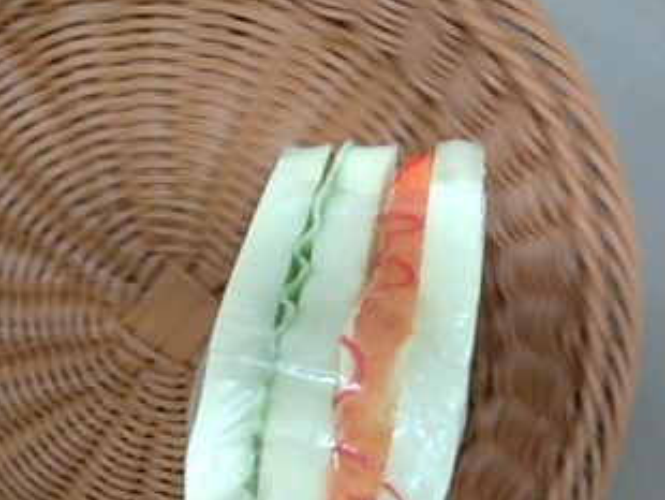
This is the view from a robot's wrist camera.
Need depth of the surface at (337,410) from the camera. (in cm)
Maybe 13.8 cm.
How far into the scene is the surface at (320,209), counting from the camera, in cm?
Roughly 16.8 cm from the viewpoint.
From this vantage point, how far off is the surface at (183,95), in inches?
About 11.2 in.
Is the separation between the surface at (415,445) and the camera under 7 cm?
No.
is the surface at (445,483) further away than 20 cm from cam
No.
